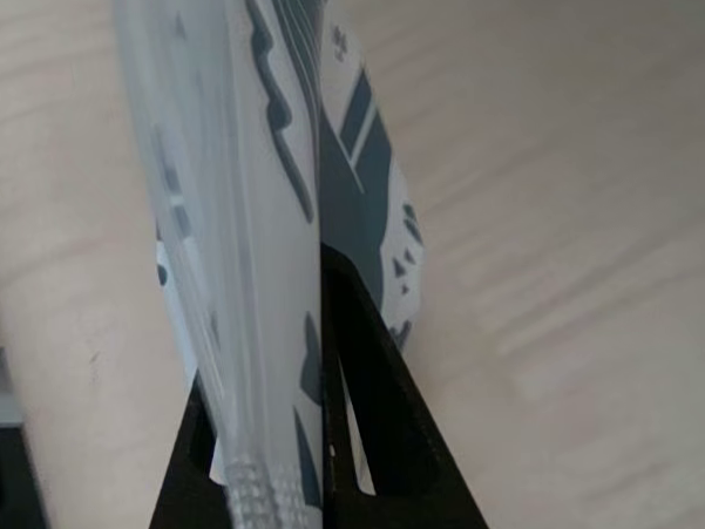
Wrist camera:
| the point at x=499, y=290 camera depth | 21.1 centimetres |
| camera proximity the point at x=42, y=269 vs the point at x=399, y=248 | The point at x=399, y=248 |
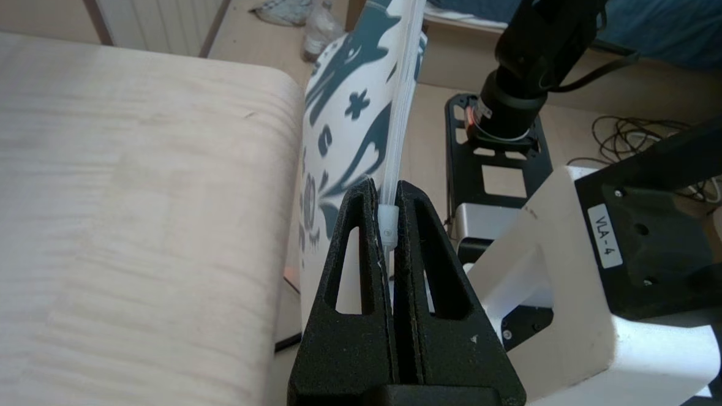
| the point at x=611, y=288 camera depth | 21.9 centimetres |
| camera proximity the point at x=190, y=108 vs the point at x=300, y=24 | The point at x=190, y=108 |
